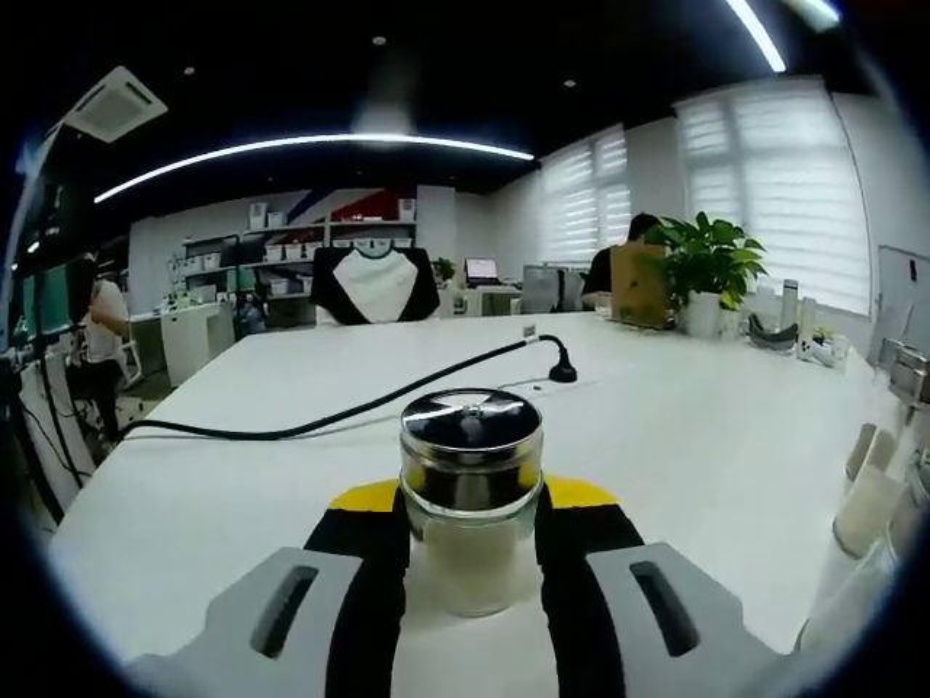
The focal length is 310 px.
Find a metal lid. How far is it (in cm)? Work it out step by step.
Position in the image: (467, 428)
Edges: (403, 428), (539, 428)
Size in the image = 539 − 403 = 136 px
Physical size ≈ 3.9 cm
Distance = focal length × physical size / size in the image = 310 × 3.9 / 136 = 8.9 cm
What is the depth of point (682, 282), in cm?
69.2
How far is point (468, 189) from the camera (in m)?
4.84
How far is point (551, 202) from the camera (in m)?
3.67
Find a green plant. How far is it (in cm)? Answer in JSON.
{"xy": [712, 258], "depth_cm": 60.8}
